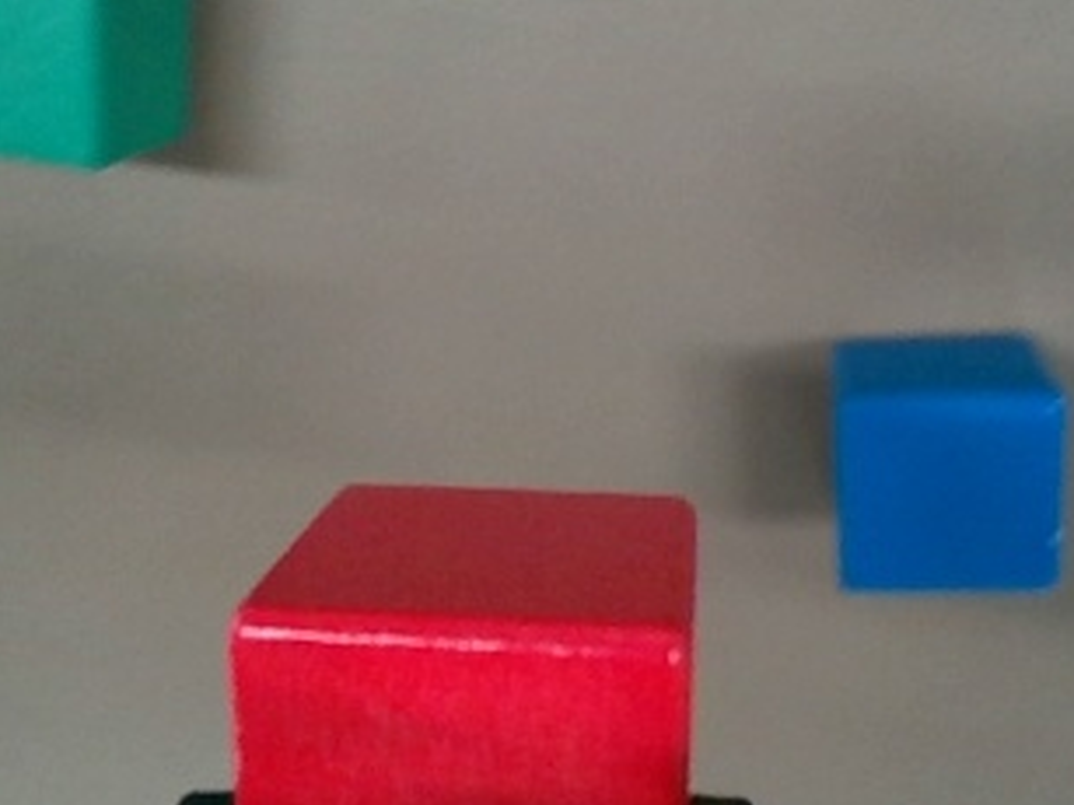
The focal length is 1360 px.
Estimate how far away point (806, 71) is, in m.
0.332
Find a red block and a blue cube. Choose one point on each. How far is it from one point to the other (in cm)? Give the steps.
Red block: pixel (463, 743), depth ≈ 14.7 cm
Blue cube: pixel (949, 460), depth ≈ 30.8 cm
Offset in the image plane ≈ 10.1 cm
Depth offset = 30.8 - 14.7 = 16.1 cm
Total distance = √(offset in the image plane² + depth offset²) = √(10.1² + 16.1²) = 19.0 cm
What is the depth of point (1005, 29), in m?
0.322
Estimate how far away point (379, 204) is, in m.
0.360
